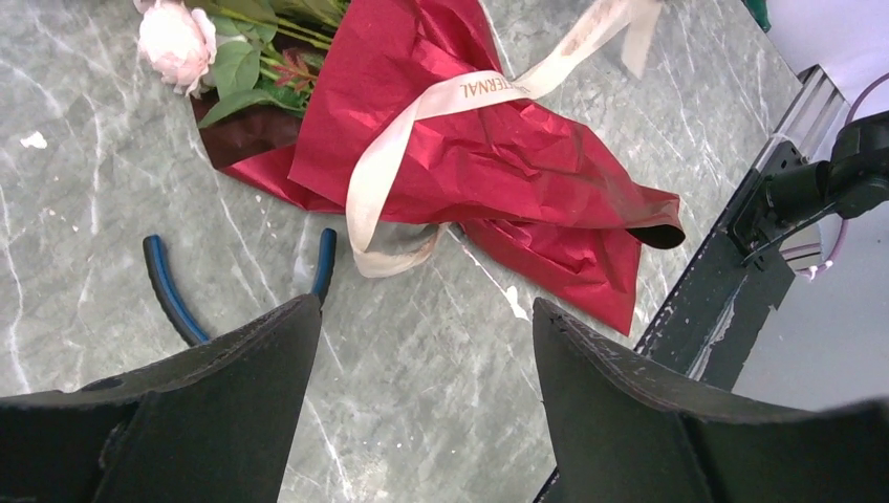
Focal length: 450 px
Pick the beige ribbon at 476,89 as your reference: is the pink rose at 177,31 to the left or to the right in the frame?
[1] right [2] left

[2] left

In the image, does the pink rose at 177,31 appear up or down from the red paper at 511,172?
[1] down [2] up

[2] up

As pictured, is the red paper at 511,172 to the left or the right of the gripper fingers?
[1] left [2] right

[2] right

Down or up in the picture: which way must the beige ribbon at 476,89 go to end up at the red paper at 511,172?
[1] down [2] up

[1] down

